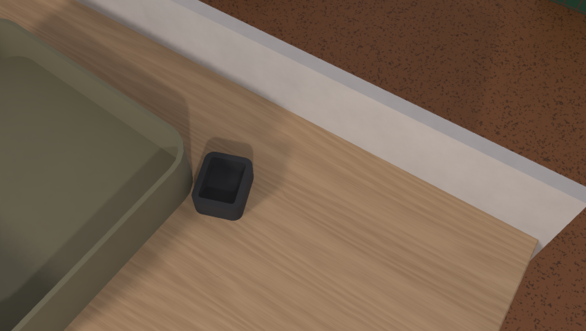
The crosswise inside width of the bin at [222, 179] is 0.047 m.
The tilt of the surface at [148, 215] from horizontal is 90 degrees.
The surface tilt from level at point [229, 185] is 0 degrees.
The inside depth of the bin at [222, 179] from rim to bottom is 0.024 m.
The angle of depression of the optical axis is 60 degrees.
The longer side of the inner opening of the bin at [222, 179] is 0.060 m.
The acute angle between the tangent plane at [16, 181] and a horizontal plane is 0 degrees.
